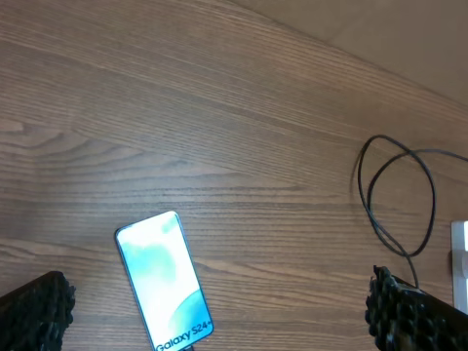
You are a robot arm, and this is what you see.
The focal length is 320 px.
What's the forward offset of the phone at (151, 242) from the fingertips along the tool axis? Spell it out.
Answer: Twenty-three centimetres.
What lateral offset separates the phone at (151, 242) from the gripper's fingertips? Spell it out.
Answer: Eight centimetres left.
